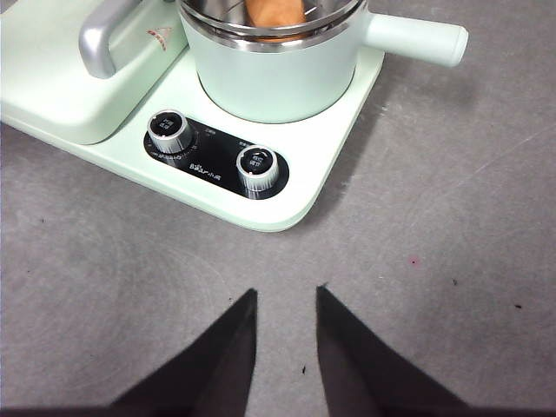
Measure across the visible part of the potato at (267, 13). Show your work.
Actual size ≈ 4.5 cm
Edges: (248, 13), (303, 13)
Size in pixels = 303 − 248 = 55 px
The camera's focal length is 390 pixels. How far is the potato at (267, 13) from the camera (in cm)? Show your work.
Depth = focal length × actual size / size in pixels = 390 × 4.5 / 55 = 31.9 cm
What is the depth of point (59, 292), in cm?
34.1
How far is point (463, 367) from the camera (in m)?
0.307
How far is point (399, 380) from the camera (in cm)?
7.3
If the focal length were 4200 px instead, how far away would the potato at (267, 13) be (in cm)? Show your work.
Depth = focal length × actual size / size in pixels = 4200 × 4.5 / 55 = 343.6 cm
